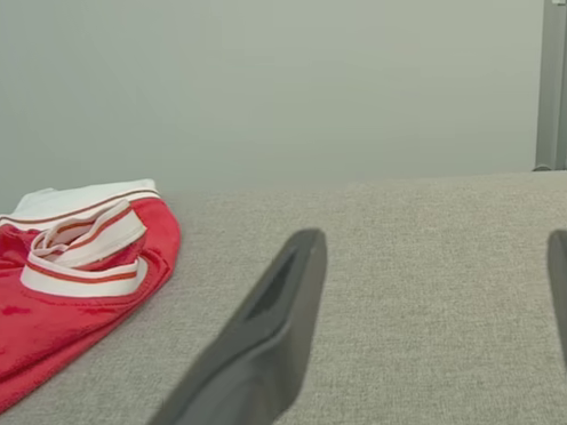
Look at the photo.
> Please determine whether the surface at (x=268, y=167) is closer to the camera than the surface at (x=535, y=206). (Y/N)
N
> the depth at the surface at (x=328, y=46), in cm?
75.2 cm
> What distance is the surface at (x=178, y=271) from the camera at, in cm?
40.5 cm
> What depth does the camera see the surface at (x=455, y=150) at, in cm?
78.8 cm
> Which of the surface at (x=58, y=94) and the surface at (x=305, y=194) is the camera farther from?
the surface at (x=58, y=94)
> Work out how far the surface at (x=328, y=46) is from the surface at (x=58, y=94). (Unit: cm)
37.0 cm
